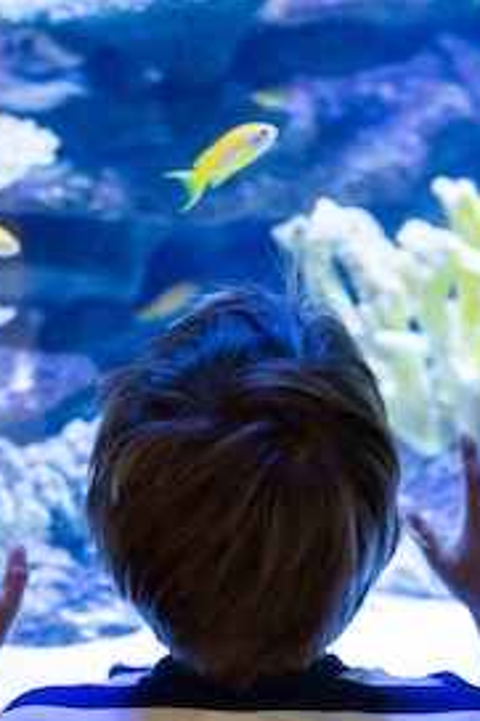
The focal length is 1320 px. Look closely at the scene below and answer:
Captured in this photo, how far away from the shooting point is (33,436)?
454 centimetres

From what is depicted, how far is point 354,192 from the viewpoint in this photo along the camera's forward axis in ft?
19.1

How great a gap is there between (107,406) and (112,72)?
435cm

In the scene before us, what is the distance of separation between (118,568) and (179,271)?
14.8 feet

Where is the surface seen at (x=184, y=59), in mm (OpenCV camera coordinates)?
(-227, -1229, 5402)

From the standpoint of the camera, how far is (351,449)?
40.4 inches

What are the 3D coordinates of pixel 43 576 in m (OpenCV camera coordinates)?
(-0.59, 0.65, 4.00)

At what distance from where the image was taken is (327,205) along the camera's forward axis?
4.52m

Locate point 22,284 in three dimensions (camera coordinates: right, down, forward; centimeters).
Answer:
(-78, -27, 475)

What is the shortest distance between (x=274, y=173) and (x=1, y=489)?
1.99 metres

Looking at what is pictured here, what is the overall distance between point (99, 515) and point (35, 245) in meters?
3.90

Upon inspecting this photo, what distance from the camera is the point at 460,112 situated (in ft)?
20.8

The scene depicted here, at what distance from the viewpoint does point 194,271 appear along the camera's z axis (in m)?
5.55

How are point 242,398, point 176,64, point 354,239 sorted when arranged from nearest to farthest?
point 242,398, point 354,239, point 176,64

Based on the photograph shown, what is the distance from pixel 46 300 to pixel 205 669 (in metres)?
3.92

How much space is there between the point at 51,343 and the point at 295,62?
6.18 ft

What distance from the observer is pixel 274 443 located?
1.00 m

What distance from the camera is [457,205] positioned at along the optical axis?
413 cm

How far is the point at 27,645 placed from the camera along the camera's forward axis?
357cm

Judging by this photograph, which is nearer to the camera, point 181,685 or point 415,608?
point 181,685

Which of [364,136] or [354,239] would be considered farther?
[364,136]

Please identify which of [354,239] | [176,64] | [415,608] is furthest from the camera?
[176,64]

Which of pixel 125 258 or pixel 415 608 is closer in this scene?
pixel 415 608
